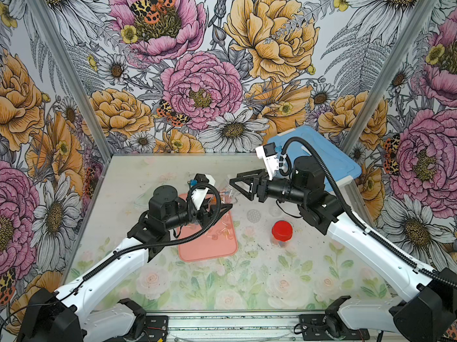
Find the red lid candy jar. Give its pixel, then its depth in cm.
(282, 231), 87.4 cm
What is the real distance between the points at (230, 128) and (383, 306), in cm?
87.0
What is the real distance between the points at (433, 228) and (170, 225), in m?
0.805
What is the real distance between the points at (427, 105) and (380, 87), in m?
0.223
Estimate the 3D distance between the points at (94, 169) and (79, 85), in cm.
37.9
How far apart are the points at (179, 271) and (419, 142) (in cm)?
92.1
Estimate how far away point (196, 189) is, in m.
0.610
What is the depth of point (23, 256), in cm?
72.4
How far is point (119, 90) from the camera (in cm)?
101.5
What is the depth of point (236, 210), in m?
1.029
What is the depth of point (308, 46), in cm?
89.0
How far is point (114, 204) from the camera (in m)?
1.059
